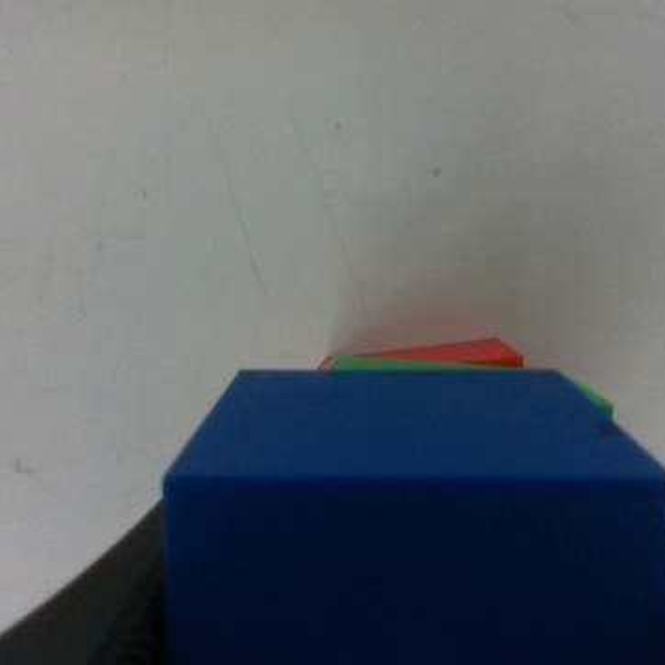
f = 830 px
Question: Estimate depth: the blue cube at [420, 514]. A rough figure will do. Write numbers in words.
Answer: One hundred millimetres.

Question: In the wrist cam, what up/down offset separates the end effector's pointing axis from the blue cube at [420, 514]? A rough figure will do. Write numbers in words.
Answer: Fifteen millimetres up.

